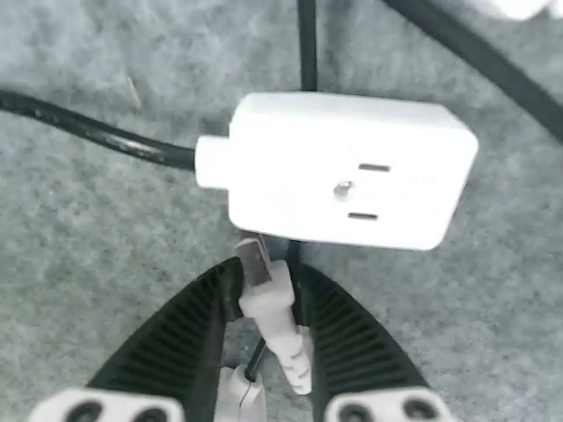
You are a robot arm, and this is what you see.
(1) 0.023 meters wide hole, the plug at 313,166 pass or not
Solution: nope
(2) What is the length of the plug at 313,166 at its widest or tallest, whichever is longer?
Solution: ~0.058 meters
(3) How much distance separates the camera from the plug at 313,166?
Solution: ~0.083 meters
